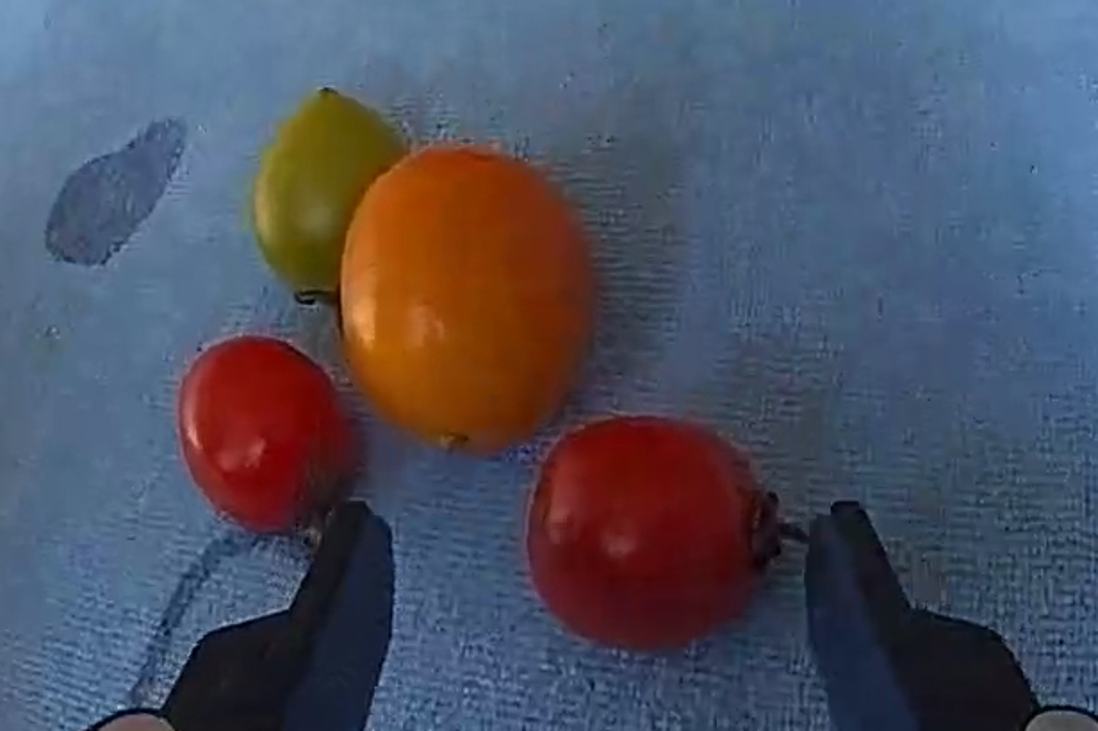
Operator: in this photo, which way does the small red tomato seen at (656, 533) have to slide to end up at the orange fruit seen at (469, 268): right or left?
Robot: left
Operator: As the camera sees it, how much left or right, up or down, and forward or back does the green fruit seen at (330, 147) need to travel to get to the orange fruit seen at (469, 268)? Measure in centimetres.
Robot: 2.4 cm right, 1.8 cm down, 2.6 cm back
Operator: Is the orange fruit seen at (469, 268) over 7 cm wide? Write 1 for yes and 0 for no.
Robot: 0
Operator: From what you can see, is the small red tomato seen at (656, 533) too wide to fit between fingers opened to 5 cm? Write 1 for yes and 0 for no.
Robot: 0
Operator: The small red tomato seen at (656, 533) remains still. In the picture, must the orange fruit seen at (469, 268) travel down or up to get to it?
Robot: down
